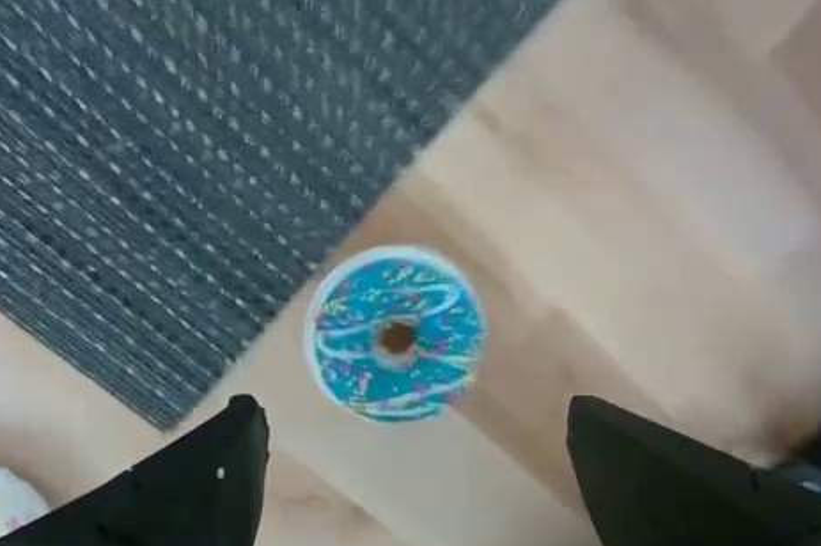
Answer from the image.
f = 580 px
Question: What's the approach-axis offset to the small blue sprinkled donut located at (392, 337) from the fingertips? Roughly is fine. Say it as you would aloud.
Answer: five centimetres

